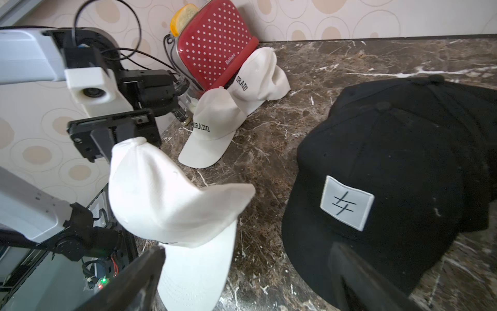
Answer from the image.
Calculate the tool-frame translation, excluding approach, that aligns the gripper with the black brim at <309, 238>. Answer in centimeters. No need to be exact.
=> 8 cm right / 12 cm down
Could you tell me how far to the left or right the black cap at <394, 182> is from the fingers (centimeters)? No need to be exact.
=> 14 cm right
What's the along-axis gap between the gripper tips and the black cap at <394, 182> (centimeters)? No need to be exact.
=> 7 cm
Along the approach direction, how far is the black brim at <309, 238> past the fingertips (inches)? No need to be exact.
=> 4 in
